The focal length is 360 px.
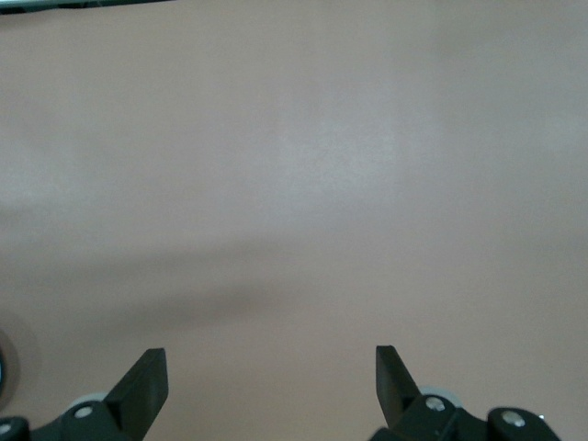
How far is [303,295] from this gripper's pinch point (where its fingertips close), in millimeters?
460

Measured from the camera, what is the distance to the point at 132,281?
60.7 cm

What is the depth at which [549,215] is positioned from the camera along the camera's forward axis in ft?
2.041

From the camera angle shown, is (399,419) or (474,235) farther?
(474,235)

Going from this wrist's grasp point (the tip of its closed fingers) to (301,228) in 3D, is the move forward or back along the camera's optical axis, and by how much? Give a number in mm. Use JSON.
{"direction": "forward", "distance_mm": 446}

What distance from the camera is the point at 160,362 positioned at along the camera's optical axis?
142mm

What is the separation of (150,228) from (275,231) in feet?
0.695

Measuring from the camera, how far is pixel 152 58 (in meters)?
0.580

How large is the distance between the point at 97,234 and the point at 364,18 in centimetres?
57.5

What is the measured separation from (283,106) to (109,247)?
1.244ft

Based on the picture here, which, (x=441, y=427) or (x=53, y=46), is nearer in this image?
(x=441, y=427)

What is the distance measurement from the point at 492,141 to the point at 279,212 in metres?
0.387

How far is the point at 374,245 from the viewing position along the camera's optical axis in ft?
2.019

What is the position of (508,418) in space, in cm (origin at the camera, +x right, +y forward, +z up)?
(5.7, 9.5, -5.3)

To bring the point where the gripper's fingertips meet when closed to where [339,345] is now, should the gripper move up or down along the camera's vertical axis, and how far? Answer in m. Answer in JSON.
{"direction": "down", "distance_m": 0.159}

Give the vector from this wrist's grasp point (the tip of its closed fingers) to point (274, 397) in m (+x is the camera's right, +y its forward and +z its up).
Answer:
(-0.029, 0.466, -0.253)

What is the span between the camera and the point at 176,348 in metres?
0.618

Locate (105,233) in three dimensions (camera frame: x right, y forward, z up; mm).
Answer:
(-324, 599, -20)

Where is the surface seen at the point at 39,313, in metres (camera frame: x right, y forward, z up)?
(-0.442, 0.605, -0.158)

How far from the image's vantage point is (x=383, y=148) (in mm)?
603

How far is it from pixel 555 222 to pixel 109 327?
2.632 feet

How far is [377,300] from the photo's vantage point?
0.623 metres

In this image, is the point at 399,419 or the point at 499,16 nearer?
the point at 399,419

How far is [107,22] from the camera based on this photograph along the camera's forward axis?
0.574 meters

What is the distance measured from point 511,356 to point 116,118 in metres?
0.808
